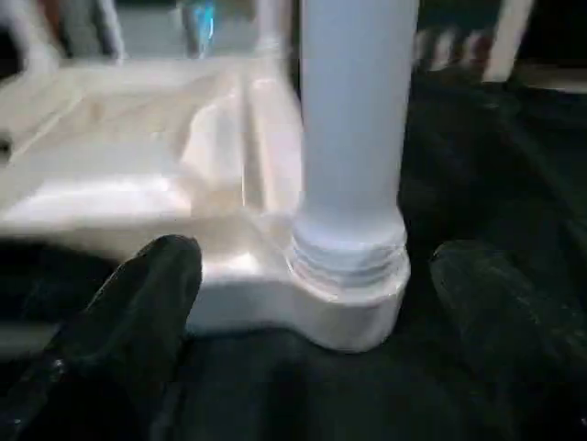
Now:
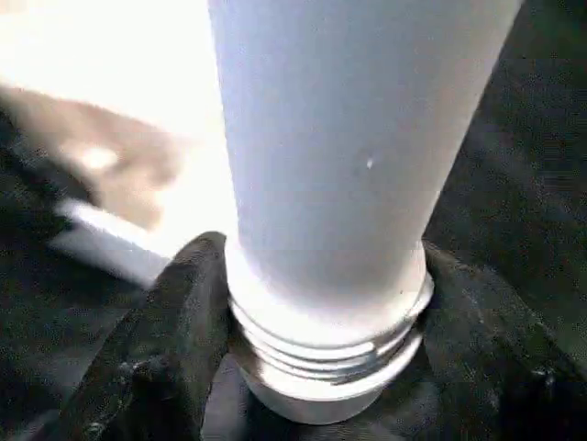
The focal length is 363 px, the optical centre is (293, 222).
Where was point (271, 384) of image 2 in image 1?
moved
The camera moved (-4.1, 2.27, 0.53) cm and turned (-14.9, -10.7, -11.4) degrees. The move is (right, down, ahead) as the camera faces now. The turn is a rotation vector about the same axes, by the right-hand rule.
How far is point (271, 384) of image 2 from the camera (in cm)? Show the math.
Same point in image 1: it moved, so can't triangulate
Depth by eye ≈ 8.7 cm
